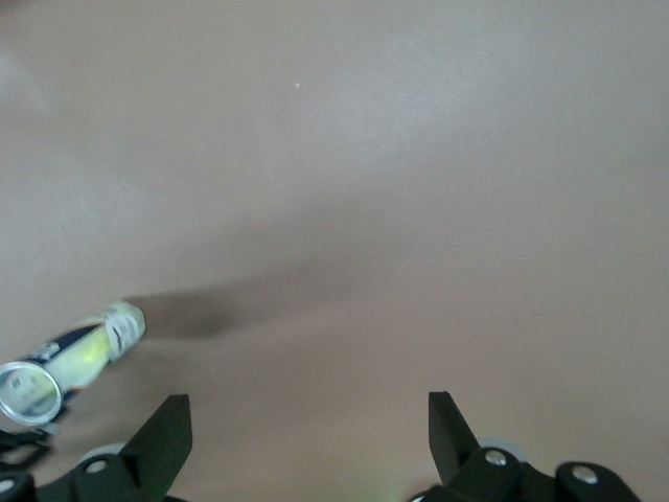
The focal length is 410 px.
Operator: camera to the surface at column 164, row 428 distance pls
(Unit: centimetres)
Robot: 12.5 centimetres
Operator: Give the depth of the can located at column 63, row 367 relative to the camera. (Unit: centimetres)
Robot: 46.3 centimetres
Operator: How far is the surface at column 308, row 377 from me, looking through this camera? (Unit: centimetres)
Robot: 65.9 centimetres
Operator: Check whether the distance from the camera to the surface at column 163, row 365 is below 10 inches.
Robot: Nope
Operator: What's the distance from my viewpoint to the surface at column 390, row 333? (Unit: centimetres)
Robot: 63.6 centimetres
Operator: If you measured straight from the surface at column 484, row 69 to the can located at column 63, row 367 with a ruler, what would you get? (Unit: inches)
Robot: 25.3 inches
